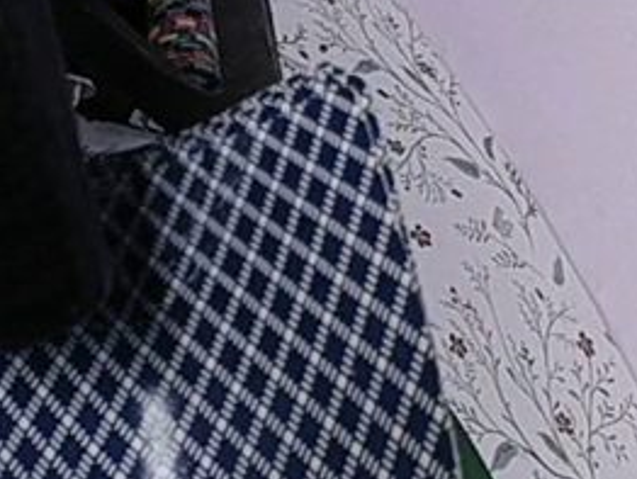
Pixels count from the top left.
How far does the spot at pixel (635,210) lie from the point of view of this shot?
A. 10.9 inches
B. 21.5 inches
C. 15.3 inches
B.
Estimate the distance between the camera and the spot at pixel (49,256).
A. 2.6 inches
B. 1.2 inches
A.
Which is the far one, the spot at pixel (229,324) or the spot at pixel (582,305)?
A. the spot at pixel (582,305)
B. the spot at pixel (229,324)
A.
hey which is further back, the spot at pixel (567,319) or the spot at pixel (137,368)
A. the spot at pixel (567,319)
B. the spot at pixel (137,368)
A.
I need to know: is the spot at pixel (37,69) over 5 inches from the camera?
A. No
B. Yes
A.
